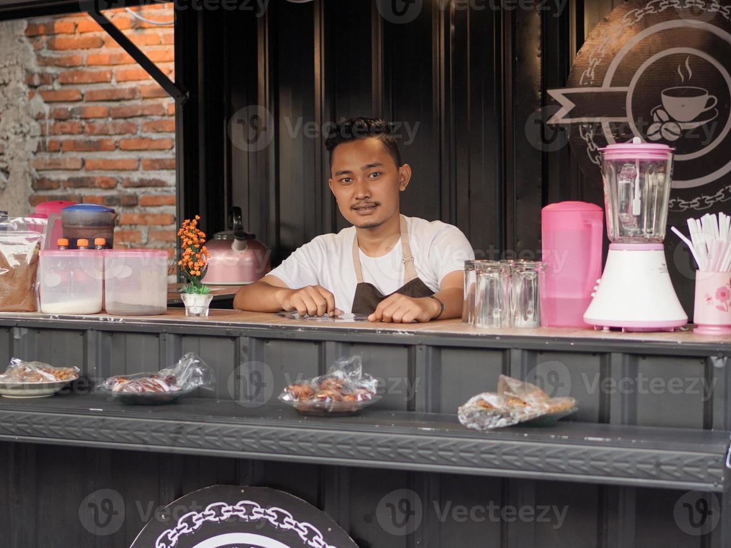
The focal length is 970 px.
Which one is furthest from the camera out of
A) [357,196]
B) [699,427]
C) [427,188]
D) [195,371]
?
[427,188]

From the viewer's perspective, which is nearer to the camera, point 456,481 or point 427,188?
point 456,481

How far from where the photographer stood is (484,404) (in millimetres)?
2121

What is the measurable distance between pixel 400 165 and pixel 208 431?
181 cm

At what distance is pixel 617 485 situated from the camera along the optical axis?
215 cm

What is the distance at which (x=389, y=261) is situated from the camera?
3609 millimetres

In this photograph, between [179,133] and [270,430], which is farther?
[179,133]

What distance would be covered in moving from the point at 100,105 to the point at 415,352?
11.4 feet

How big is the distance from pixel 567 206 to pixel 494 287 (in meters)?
0.28

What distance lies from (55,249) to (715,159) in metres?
2.47

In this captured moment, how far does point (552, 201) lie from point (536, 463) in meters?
2.09

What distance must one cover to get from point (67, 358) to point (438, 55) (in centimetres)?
212

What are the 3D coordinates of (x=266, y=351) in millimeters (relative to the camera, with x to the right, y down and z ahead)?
(-255, 199, 2484)

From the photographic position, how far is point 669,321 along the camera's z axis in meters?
2.24

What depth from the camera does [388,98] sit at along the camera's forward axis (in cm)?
418

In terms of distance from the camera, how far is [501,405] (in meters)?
2.11

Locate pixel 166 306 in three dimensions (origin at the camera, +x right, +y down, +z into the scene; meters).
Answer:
(-0.60, 0.10, 2.90)

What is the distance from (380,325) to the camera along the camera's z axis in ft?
8.03

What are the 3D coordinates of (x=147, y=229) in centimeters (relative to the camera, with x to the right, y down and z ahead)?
(-117, -24, 516)

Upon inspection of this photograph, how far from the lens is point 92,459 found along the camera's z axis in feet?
8.84

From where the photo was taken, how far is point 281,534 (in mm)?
2424

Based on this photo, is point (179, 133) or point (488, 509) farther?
point (179, 133)

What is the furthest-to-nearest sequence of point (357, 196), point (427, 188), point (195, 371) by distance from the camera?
1. point (427, 188)
2. point (357, 196)
3. point (195, 371)
